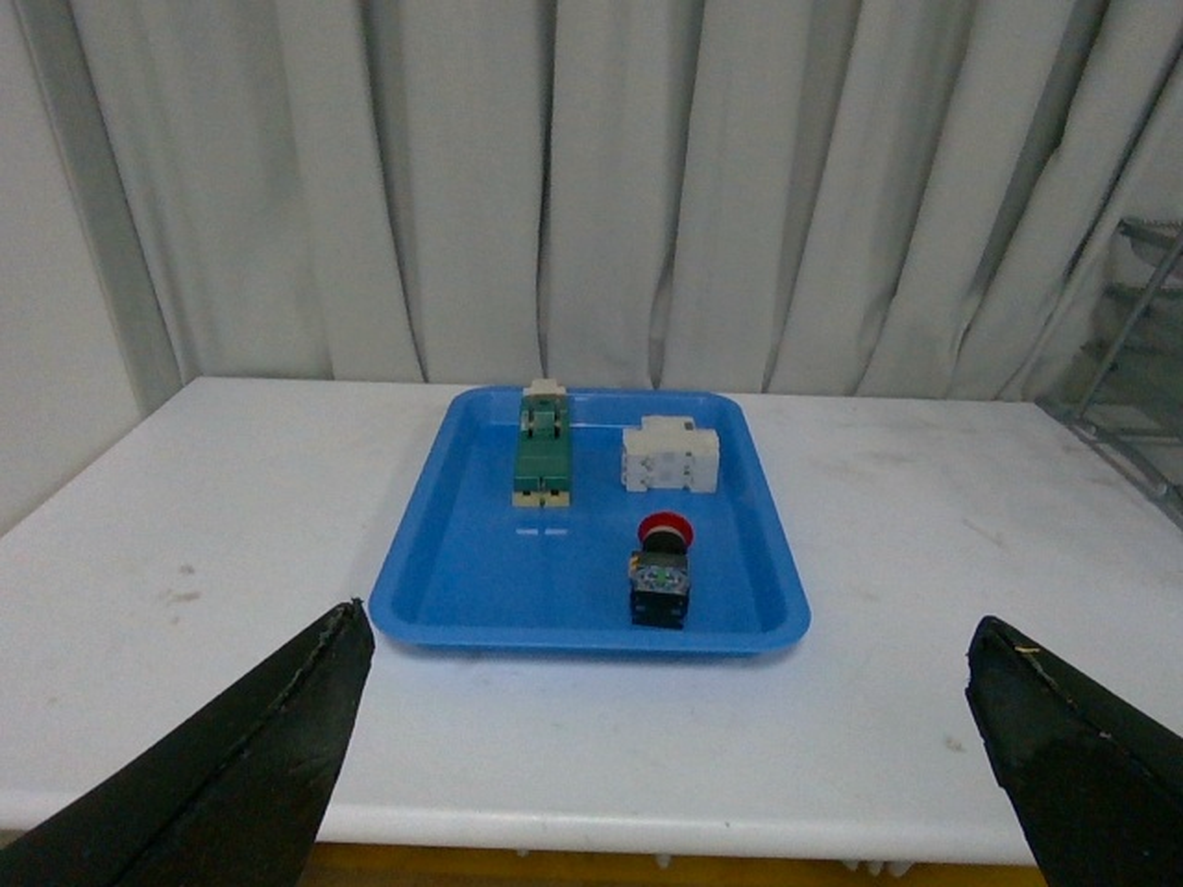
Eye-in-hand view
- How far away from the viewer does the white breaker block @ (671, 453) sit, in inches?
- 22.7 inches
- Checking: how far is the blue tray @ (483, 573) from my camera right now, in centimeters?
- 50.5 centimeters
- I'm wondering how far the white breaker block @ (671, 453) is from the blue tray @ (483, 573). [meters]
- 0.175 meters
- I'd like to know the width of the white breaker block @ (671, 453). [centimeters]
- 7.3 centimeters
